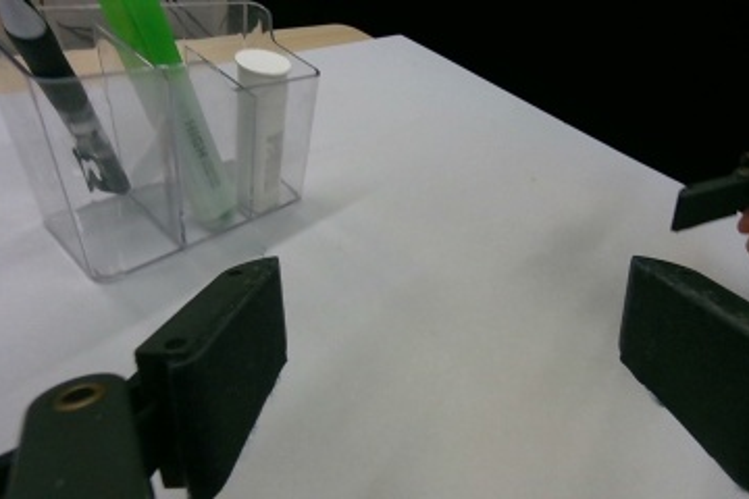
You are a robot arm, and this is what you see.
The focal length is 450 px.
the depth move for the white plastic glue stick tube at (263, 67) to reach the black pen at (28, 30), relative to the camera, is closer
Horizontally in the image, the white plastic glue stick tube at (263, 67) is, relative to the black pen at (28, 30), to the right.
